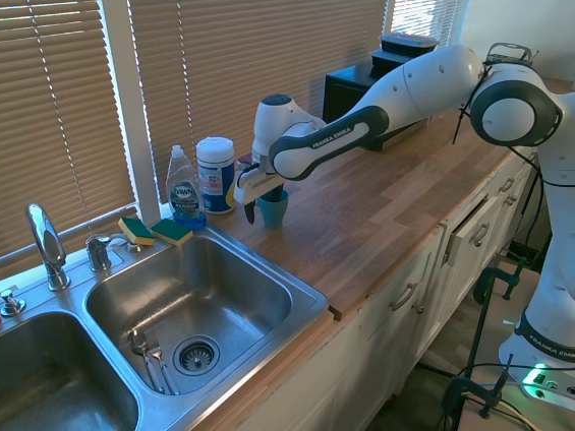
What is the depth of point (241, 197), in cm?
98.8
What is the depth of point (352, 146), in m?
0.782
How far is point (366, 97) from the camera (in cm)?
76.8
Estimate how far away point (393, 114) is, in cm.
74.6
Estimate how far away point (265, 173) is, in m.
1.000
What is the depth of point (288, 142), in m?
0.829
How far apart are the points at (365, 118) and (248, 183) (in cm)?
33.0
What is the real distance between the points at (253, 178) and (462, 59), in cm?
49.2
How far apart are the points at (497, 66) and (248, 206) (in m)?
0.609
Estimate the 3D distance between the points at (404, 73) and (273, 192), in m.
0.487
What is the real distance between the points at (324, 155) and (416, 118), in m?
0.181
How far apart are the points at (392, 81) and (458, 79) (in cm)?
10.9
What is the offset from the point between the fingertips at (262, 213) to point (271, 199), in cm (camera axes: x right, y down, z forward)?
2.6, -3.9, 1.1
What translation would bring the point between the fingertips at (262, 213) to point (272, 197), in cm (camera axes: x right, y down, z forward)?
2.8, -4.4, 0.4
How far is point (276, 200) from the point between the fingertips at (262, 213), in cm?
5.3
